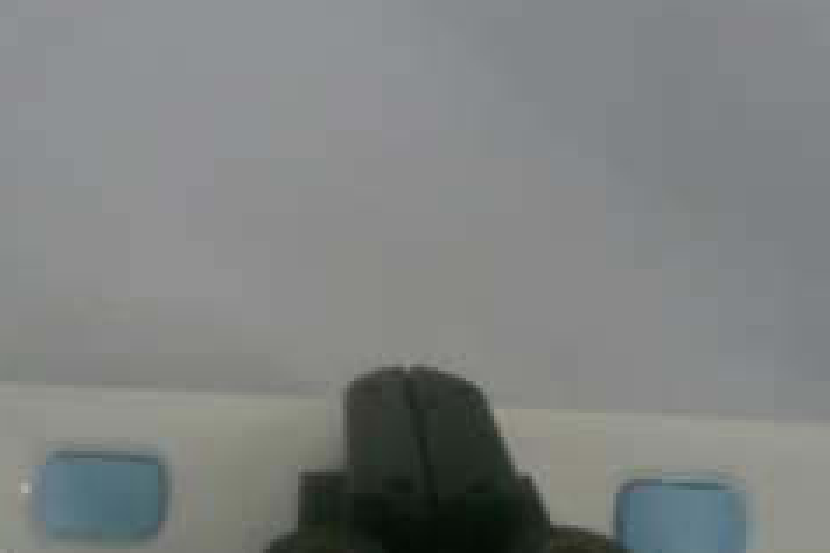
> which way does the switch need to move to get to the strip? left or right? Return JSON.
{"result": "right"}
> Is the switch less wide than 2.2 cm? Return JSON.
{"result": true}
